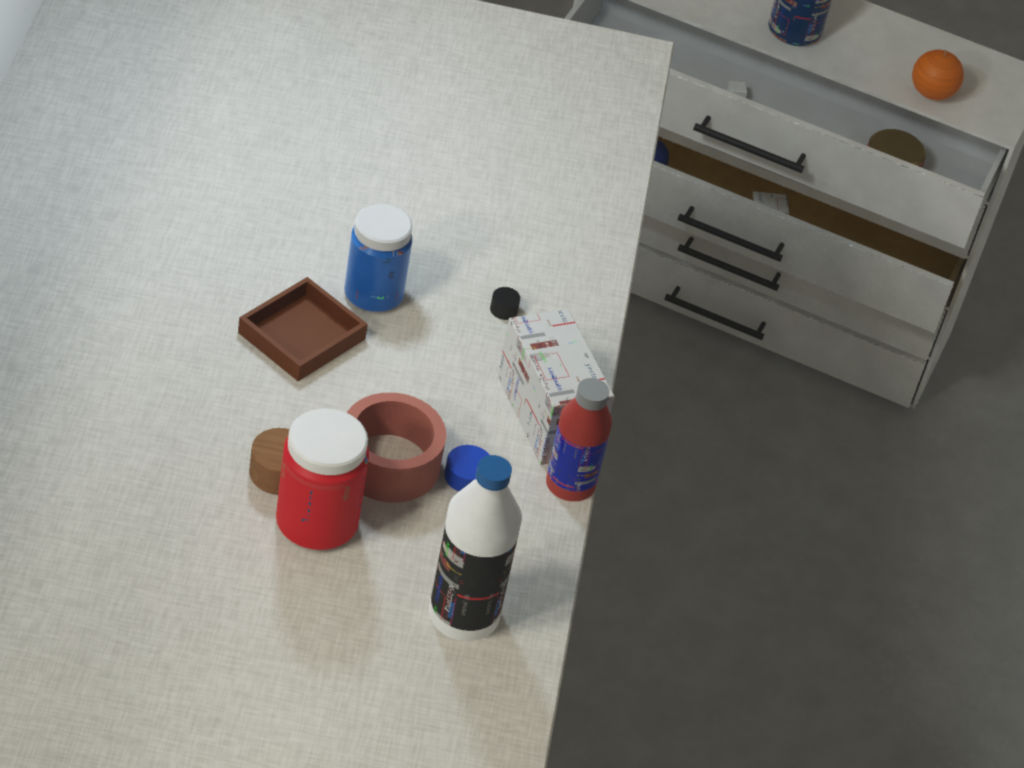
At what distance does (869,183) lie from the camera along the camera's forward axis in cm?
346.1

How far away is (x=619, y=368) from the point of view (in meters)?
3.82

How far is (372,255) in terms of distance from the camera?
8.024 ft

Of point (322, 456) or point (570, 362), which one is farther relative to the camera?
point (570, 362)

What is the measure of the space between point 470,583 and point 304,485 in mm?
178

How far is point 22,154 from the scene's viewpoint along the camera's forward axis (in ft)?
8.51

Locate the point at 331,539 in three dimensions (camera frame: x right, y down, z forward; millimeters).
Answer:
(-166, 143, 2263)

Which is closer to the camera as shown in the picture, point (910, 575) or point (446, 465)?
point (446, 465)

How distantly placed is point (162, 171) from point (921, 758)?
1.42 m

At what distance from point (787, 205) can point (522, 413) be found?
147.9cm

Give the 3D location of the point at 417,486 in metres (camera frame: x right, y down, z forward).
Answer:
(-0.090, 0.097, 2.326)

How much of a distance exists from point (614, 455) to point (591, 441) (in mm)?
1385

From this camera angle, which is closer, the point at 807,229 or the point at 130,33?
the point at 130,33

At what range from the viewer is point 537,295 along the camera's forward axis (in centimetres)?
256.0

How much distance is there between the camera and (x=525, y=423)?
2413 mm

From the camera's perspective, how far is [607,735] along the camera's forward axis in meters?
3.32

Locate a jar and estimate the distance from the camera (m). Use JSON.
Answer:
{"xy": [322, 479], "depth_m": 2.203}

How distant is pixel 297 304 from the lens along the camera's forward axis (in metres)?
2.49
